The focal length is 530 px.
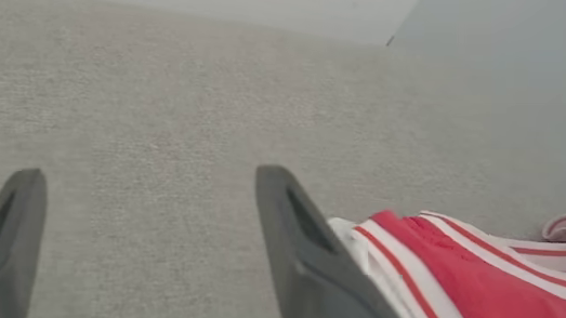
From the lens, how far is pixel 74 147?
10.67 inches

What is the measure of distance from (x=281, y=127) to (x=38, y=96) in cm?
16.0

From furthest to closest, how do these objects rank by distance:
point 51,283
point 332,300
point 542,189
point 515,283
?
1. point 542,189
2. point 515,283
3. point 51,283
4. point 332,300

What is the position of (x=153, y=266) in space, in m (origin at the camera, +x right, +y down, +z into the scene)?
(-0.060, 0.051, 0.250)

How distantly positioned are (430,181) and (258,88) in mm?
132

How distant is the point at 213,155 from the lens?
1.031 ft

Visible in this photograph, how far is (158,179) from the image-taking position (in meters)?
0.284

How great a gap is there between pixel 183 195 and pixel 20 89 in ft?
0.371

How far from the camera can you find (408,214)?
14.19 inches

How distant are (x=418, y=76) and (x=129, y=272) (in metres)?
0.349

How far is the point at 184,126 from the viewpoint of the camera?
320 mm

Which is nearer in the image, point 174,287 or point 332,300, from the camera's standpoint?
point 332,300

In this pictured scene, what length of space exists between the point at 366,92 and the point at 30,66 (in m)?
0.262

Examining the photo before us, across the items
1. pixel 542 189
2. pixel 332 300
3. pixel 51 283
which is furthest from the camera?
pixel 542 189

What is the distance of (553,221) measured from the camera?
0.426m

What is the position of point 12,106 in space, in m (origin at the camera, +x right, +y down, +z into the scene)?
(-0.147, -0.027, 0.270)

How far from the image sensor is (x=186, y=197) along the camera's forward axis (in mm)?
285

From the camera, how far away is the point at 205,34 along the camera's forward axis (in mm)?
408

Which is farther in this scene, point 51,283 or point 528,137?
point 528,137

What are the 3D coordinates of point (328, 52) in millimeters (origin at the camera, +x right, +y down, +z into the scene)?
(39, -92, 471)

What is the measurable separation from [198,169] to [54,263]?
0.330 ft

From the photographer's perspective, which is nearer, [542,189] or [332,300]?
[332,300]

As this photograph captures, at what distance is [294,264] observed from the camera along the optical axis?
0.084 metres
